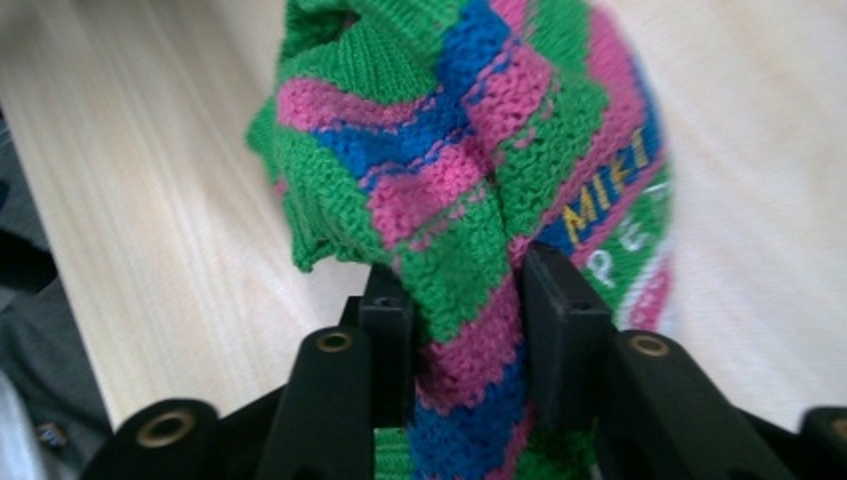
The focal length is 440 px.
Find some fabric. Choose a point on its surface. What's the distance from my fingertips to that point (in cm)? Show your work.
Where the fingertips would meet: at (457, 265), depth ≈ 11.2 cm
Fabric: at (454, 137), depth ≈ 8.9 cm
Forward = object depth − fingertip depth = 8.9 − 11.2 = -2.3 cm
Right of the fingertips ≈ -0.2 cm
Down from the fingertips ≈ -2.8 cm
Distance = √(forward² + right² + down²) = √((-2.3)² + (-0.2)² + (-2.8)²) = 3.6 cm
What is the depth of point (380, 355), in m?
0.07
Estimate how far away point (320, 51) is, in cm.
9.3
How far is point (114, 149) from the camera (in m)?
0.18
